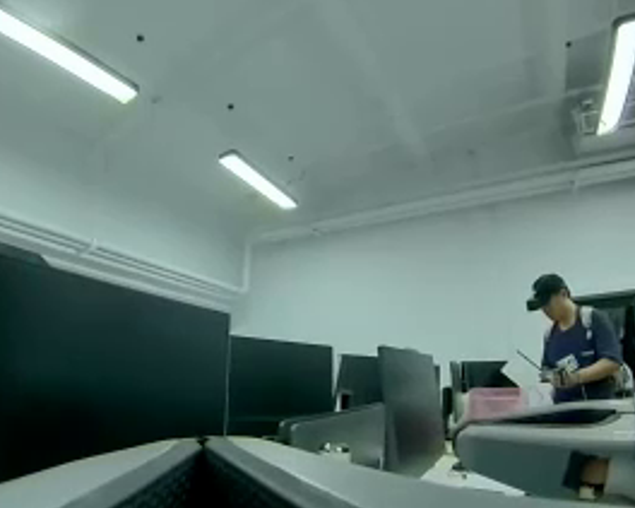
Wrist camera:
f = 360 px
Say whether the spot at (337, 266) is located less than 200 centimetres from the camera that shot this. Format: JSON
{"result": false}
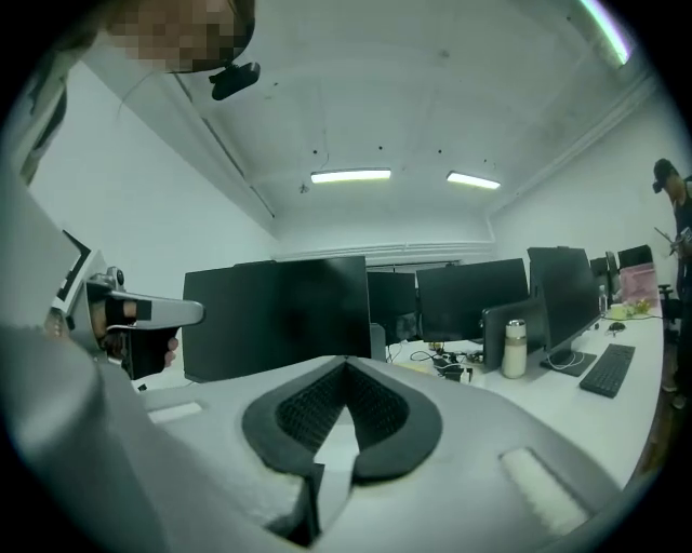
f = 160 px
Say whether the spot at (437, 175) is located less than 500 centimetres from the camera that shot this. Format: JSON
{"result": true}
